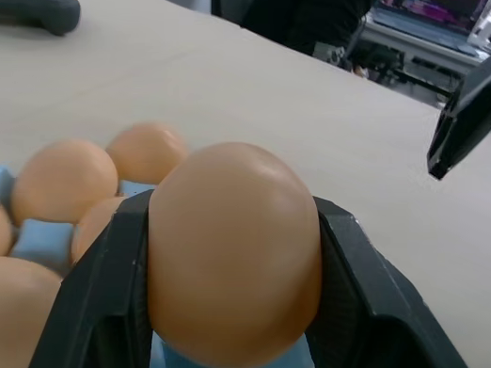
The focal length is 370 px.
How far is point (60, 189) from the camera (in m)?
0.150
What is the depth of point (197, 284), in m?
0.068
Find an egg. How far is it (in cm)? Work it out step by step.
Position in the image: (235, 262)
Endpoints: (149, 256), (320, 256)
Size in the image = 320 - 149 = 171 px
Physical size: about 3.4 cm
Distance = focal length * physical size / size in the image = 370 * 3.4 / 171 = 7.4 cm
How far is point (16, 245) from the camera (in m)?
0.136
